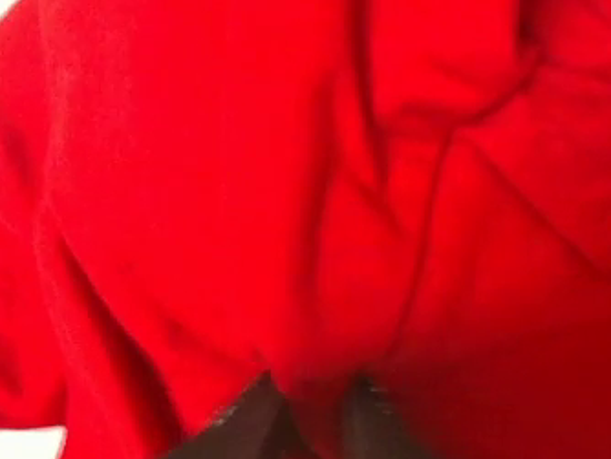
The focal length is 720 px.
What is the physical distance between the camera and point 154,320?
0.459 ft

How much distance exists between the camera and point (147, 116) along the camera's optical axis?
0.431 ft

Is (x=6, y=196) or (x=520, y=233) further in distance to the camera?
(x=6, y=196)

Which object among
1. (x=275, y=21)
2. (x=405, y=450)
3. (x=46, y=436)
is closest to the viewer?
(x=405, y=450)

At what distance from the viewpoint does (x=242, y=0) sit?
0.405 ft

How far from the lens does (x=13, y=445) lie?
8.31 inches

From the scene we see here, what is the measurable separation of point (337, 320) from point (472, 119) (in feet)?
0.141

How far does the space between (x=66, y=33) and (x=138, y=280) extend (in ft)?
0.152

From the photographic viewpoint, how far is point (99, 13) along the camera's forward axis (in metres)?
0.134

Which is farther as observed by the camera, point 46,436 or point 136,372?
point 46,436

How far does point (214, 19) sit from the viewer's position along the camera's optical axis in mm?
129

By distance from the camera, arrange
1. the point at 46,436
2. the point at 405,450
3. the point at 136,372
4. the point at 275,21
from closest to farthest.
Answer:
the point at 405,450, the point at 275,21, the point at 136,372, the point at 46,436

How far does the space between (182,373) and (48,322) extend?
49 mm

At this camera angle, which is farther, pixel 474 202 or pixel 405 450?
pixel 474 202

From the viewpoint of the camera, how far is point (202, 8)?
0.130 m

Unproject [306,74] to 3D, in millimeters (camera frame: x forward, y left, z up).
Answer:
(123, 0, 26)

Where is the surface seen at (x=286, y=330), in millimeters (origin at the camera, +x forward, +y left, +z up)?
(127, 3, -18)

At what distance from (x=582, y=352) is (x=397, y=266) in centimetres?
3.9

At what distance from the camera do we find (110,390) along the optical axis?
5.80 inches

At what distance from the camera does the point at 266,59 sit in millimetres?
123

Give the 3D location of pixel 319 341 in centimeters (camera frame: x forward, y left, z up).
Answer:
(12.8, -0.3, -2.0)

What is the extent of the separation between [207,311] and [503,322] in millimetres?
55
